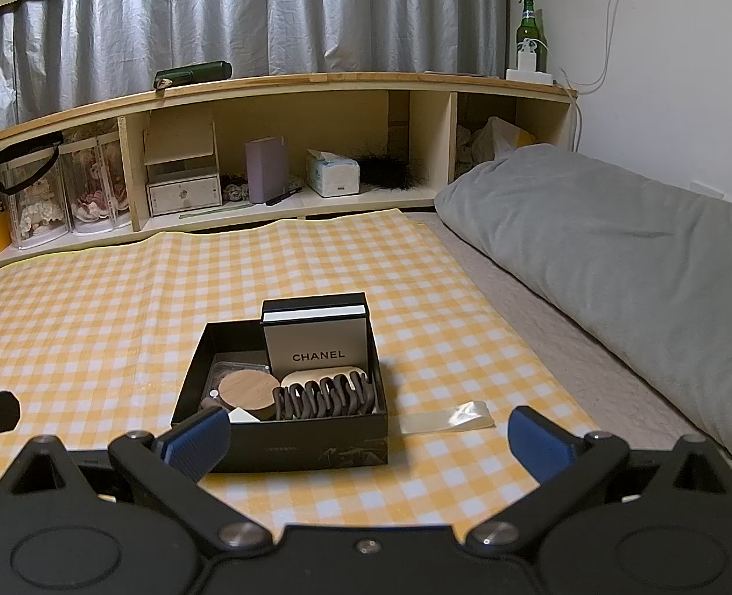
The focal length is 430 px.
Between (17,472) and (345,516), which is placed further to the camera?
(345,516)

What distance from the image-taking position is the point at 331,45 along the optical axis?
3.202 ft

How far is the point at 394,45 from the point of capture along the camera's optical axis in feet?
3.35

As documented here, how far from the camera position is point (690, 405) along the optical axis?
1.184 feet

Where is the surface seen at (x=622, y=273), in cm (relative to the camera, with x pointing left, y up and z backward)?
(-34.1, 3.3, -50.4)

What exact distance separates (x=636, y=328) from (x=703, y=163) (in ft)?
1.41

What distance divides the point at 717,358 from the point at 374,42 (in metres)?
1.07

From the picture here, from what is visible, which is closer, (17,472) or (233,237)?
(17,472)

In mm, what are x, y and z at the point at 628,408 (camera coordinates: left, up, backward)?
(-299, -126, -416)

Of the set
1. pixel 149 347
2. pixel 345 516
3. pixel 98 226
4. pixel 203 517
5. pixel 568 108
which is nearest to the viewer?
pixel 203 517

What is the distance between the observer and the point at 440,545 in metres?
0.05

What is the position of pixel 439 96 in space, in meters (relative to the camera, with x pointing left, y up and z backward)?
(-0.161, 0.443, -0.873)

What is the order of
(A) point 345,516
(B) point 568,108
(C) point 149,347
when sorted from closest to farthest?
(A) point 345,516, (C) point 149,347, (B) point 568,108

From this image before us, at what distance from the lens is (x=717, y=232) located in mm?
460

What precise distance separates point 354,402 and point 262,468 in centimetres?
10.6

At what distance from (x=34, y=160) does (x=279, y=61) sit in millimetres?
645

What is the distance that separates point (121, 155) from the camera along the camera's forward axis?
76.7 cm

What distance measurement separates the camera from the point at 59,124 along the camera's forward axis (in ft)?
2.07

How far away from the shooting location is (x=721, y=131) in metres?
0.53

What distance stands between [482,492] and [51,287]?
75.2 centimetres

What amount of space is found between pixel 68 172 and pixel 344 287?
70.8 cm

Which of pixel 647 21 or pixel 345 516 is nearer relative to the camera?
pixel 345 516

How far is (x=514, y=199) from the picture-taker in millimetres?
726
